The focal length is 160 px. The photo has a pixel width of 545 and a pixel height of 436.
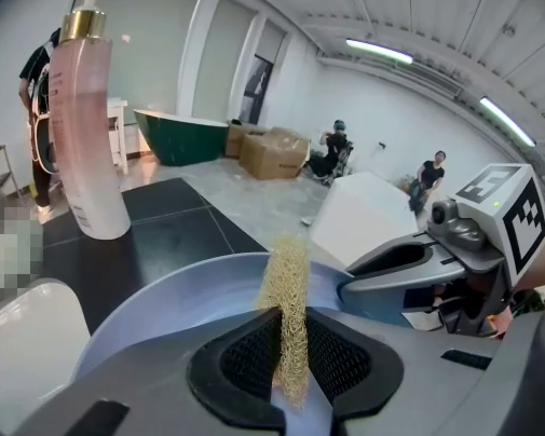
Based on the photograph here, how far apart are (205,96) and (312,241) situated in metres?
2.772

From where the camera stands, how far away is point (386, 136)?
3.091m

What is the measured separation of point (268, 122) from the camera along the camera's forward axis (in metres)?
3.417

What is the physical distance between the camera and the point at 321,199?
7.474ft

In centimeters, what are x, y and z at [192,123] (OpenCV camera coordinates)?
(-94.6, -110.7, 171.5)

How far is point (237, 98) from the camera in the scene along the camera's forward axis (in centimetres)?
262.7

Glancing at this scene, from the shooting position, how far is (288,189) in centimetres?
223.7

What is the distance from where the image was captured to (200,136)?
193.8cm

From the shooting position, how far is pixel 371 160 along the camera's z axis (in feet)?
11.522

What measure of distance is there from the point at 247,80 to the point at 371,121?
2.892 metres

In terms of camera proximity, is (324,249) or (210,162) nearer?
(324,249)

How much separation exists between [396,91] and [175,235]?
15.387 feet

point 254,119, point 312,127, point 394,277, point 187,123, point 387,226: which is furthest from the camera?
point 312,127

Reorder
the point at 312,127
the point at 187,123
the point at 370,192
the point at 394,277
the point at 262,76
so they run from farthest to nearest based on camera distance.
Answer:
the point at 312,127
the point at 262,76
the point at 187,123
the point at 370,192
the point at 394,277

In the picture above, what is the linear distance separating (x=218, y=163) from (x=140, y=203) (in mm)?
2353

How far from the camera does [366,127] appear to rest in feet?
10.915

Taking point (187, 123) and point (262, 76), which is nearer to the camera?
point (187, 123)

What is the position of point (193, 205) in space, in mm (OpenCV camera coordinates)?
(-111, -18, 222)

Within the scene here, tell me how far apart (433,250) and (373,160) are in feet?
14.293

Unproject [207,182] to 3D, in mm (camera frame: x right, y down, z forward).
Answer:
(-745, -406, 1830)

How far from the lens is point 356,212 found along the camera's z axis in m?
1.153

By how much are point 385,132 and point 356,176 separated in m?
2.734

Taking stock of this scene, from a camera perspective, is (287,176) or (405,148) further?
(405,148)
